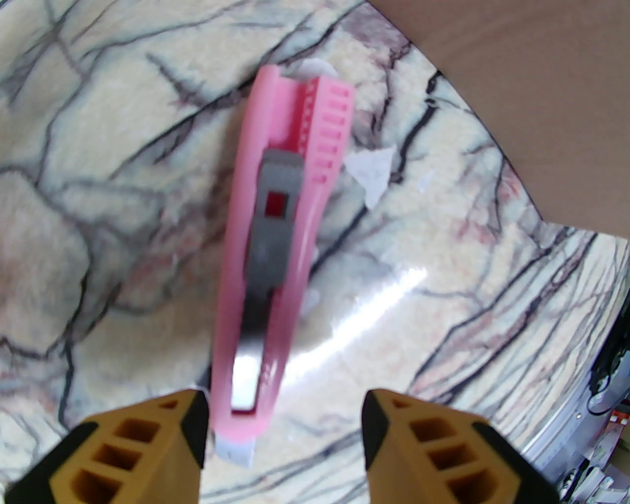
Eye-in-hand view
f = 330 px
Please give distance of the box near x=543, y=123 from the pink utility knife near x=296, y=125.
4 in
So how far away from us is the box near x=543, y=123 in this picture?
4 in
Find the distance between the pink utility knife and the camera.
4 in
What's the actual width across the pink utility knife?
1 in
